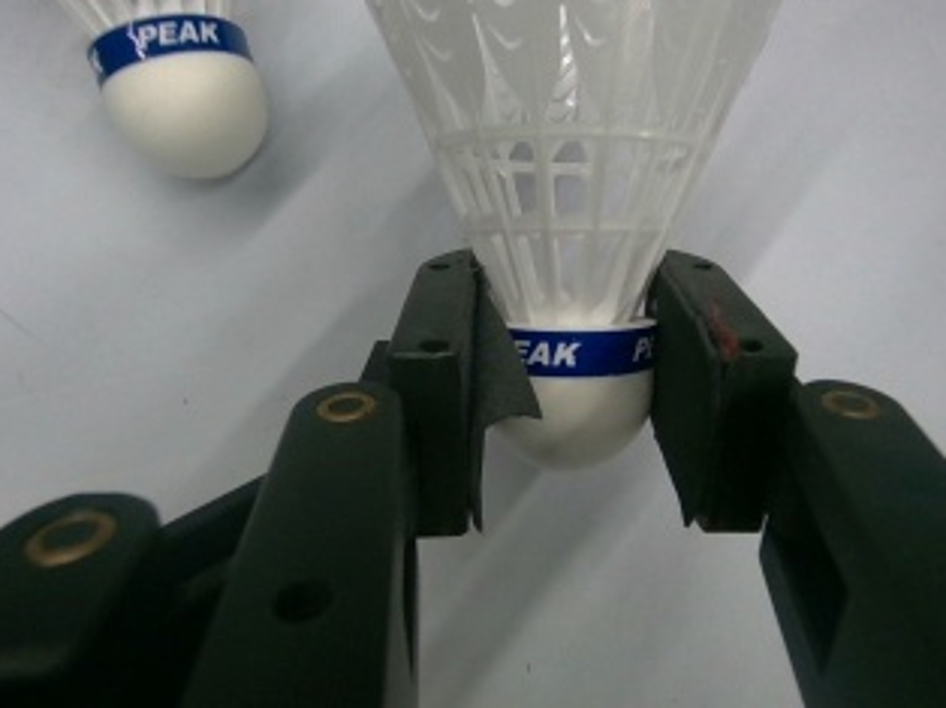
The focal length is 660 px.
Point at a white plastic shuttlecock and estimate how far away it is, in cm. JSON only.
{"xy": [182, 85], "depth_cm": 10.4}
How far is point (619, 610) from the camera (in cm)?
12.1
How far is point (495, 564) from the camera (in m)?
0.119
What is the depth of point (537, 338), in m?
0.080
